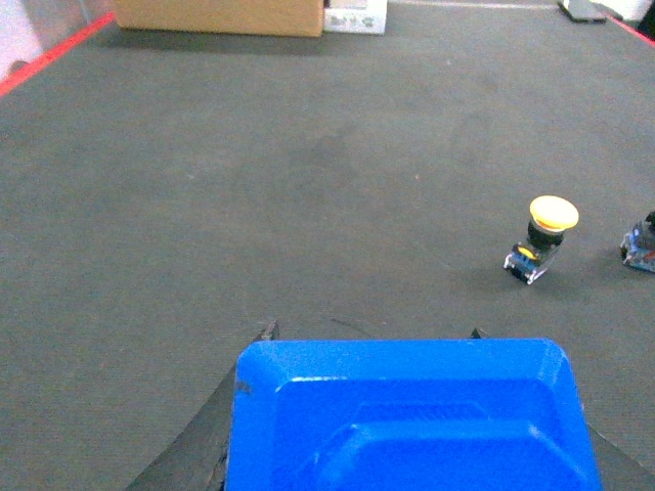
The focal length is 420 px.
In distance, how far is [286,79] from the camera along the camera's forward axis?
0.747 m

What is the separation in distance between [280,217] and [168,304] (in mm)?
155

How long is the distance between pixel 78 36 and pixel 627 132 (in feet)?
3.521

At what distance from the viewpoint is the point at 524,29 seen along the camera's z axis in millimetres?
1016

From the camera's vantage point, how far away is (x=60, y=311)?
1.196ft

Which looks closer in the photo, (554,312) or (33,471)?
(33,471)

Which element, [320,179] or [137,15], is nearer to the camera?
[320,179]

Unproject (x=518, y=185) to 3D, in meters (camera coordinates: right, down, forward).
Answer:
(0.230, -0.090, 0.525)

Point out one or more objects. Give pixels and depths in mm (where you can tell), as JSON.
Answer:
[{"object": "red button", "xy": [643, 242]}, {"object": "blue bin", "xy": [408, 418], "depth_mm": 61}]

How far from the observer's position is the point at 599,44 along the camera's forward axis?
3.113ft

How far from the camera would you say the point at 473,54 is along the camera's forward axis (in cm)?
87.4

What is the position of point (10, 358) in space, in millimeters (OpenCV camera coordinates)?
(-262, 82, 330)

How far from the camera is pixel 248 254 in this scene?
42.2 centimetres

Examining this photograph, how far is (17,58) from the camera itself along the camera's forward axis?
2.494 ft

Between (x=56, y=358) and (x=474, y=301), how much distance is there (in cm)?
35.8

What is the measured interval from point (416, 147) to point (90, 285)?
436 millimetres

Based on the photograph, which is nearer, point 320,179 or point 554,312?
point 554,312

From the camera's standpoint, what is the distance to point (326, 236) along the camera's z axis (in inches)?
17.42
